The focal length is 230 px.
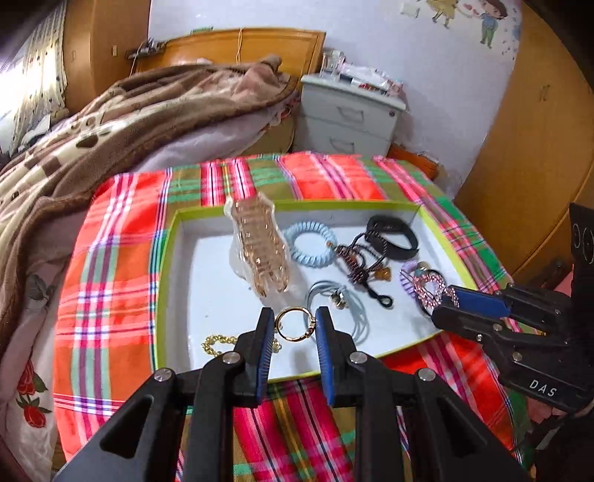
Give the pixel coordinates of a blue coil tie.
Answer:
[312,243]

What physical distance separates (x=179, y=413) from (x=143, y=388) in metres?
0.015

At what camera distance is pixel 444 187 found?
3.867ft

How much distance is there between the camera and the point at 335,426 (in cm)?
12.5

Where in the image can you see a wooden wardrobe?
(538,148)

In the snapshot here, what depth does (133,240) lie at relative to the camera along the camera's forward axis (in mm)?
194

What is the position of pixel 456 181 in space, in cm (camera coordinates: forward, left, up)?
(111.2, -102.0, 46.5)

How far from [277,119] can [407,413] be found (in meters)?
0.868

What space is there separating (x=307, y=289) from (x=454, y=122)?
1372mm

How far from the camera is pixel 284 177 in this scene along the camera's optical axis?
0.279 metres

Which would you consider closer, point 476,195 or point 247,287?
point 247,287

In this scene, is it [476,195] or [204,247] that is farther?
[476,195]

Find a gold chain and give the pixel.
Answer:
(214, 339)

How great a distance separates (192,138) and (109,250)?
353 mm

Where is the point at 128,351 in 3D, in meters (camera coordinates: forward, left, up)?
(0.130, 0.127, -0.074)

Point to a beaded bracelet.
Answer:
[356, 263]

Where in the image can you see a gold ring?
(294, 323)

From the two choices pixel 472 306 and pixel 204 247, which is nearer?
pixel 472 306

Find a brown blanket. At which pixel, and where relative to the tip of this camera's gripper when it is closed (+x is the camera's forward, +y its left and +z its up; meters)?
[130,122], offset (0.204, 0.351, 0.320)

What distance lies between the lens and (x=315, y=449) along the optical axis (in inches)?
4.42

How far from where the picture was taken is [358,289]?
19.7 cm

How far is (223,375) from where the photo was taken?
69 mm

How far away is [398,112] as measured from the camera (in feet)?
2.145
